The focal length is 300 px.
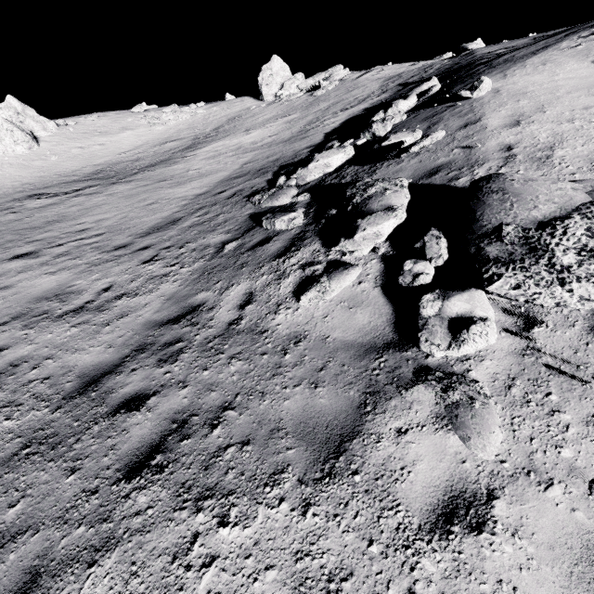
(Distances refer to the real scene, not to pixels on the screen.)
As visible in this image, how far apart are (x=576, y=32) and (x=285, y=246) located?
13.1 m

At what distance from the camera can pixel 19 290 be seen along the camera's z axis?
8.01m

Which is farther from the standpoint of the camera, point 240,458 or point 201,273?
point 201,273

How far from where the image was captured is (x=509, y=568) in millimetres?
2201

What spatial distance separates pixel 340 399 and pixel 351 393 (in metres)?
0.16

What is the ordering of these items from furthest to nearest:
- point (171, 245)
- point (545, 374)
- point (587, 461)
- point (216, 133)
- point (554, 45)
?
point (216, 133)
point (554, 45)
point (171, 245)
point (545, 374)
point (587, 461)

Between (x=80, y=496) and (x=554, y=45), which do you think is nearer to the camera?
(x=80, y=496)

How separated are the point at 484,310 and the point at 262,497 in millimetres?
3211

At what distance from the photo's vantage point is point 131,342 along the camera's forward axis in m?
5.51

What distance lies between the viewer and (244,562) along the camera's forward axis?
2498 millimetres

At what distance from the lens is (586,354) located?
3.22m

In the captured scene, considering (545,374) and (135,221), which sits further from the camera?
(135,221)

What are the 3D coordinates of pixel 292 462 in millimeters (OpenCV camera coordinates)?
(-43, 1688, 3025)

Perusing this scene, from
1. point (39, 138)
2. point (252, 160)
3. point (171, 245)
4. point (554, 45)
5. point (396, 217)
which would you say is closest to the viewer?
point (396, 217)

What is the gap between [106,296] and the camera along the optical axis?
7000mm

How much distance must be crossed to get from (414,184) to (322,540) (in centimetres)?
628

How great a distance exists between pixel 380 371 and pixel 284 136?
54.7 ft

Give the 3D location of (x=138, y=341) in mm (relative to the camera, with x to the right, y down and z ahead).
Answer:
(-2930, 816, 5500)

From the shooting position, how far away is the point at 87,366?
5.20 meters

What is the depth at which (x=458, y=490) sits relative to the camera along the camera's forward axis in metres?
2.60

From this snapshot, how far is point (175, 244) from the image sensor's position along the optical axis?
8.41 m

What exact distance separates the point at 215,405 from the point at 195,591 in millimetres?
1765

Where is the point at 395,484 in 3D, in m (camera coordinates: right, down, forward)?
(0.90, 1.71, 2.72)
